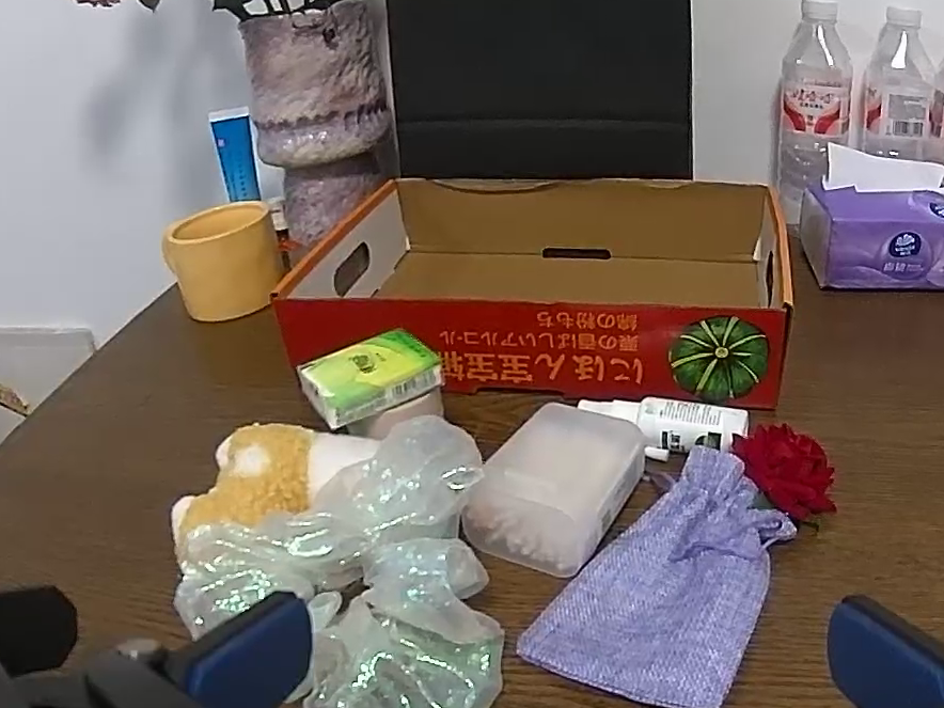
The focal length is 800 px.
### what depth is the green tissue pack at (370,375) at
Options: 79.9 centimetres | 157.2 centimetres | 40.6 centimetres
40.6 centimetres

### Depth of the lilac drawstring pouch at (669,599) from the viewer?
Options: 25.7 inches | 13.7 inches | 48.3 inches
13.7 inches

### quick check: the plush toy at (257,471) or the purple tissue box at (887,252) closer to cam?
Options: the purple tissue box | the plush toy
the plush toy

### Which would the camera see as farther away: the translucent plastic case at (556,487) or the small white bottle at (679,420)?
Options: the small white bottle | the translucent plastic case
the small white bottle

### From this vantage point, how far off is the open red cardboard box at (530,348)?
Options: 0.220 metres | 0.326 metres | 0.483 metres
0.483 metres

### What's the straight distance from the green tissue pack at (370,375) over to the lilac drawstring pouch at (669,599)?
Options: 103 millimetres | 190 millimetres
190 millimetres

